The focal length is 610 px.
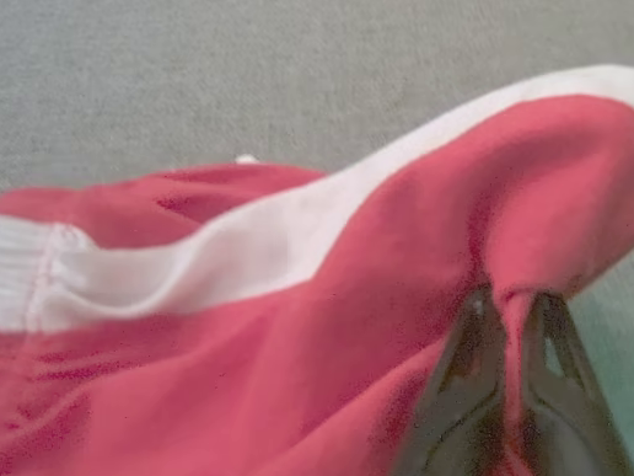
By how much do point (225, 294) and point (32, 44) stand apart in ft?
0.59

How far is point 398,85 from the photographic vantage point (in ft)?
0.71

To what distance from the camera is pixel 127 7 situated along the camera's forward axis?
28.6 cm

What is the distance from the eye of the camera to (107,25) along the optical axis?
10.92 inches

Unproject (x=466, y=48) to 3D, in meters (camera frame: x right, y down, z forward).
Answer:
(0.055, -0.072, 0.225)

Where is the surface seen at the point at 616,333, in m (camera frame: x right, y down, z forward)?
(0.076, 0.025, 0.143)

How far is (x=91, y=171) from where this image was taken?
0.711 feet

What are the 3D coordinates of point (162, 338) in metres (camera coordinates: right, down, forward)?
(-0.033, 0.023, 0.150)

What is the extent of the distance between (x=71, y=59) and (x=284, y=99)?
0.294 ft

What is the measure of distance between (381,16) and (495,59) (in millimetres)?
54

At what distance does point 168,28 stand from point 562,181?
0.689ft

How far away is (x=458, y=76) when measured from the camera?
0.706 ft

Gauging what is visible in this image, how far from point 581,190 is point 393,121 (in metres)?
0.12

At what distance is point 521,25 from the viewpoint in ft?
0.75

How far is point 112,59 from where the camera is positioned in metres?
0.26

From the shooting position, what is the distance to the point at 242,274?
145 millimetres

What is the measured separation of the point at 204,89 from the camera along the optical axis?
234mm
